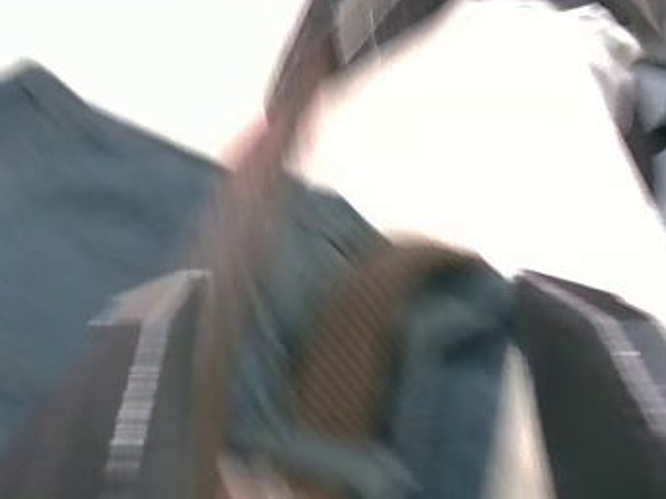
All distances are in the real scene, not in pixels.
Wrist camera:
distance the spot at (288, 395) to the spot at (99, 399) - 19.9cm
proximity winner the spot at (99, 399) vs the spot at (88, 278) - the spot at (99, 399)
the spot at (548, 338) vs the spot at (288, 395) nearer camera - the spot at (548, 338)
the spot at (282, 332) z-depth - 28.7cm
